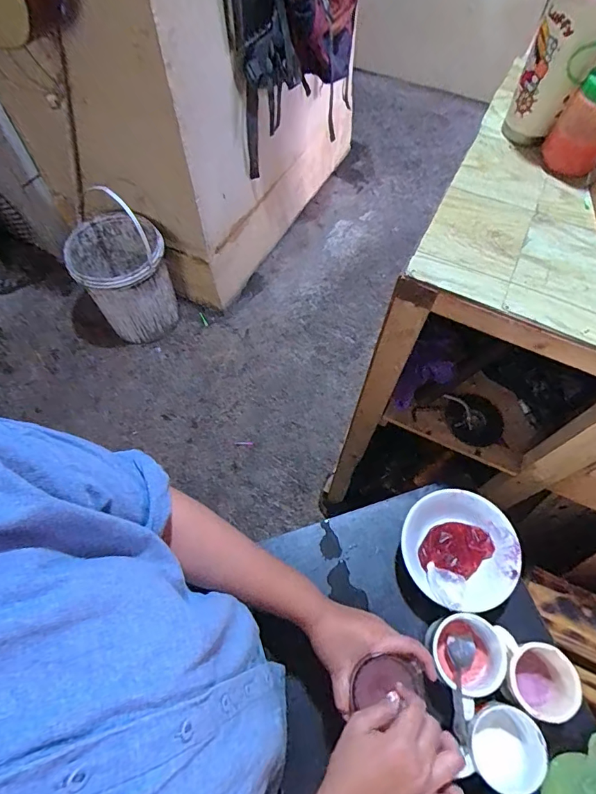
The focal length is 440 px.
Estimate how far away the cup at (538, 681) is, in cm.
54.3
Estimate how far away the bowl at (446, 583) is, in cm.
62.5
